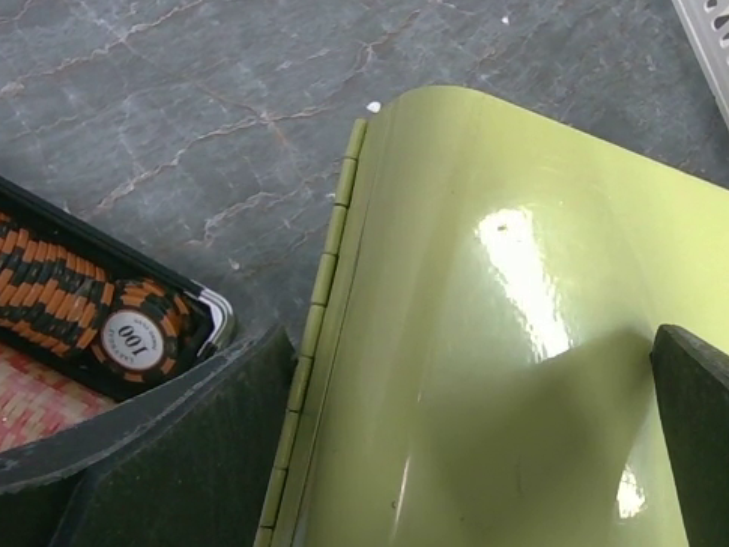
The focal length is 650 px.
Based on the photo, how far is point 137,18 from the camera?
35.4 cm

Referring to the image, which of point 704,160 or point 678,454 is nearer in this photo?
point 678,454

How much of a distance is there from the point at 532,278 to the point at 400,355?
3.3 centimetres

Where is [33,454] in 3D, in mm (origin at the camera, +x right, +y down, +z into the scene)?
(-40, 22, 88)

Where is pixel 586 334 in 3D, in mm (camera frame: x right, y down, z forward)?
(49, 14, 139)

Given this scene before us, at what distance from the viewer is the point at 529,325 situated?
0.136 m

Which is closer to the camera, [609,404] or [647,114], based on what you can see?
[609,404]

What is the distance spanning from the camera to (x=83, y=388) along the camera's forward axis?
0.288m

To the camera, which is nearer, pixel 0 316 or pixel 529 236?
pixel 529 236

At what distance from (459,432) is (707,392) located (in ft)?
0.160

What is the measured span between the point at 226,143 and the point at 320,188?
0.052 metres

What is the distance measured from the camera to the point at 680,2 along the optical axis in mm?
379

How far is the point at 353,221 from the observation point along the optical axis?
0.500 ft

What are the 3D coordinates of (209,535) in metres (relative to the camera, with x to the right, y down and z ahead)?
(-0.024, 0.041, 0.108)

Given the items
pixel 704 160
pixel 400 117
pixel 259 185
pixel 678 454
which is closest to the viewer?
pixel 678 454

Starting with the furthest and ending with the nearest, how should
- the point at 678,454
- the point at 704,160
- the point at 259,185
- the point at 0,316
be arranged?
1. the point at 704,160
2. the point at 259,185
3. the point at 0,316
4. the point at 678,454

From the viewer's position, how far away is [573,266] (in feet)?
0.460

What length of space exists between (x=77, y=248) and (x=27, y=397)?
0.205 ft

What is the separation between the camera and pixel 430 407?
0.427 feet

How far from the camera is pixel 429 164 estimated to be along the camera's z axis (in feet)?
0.456

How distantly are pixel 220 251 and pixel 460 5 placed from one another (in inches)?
7.67

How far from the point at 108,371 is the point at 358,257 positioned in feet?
0.645

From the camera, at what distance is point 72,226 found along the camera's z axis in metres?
0.296
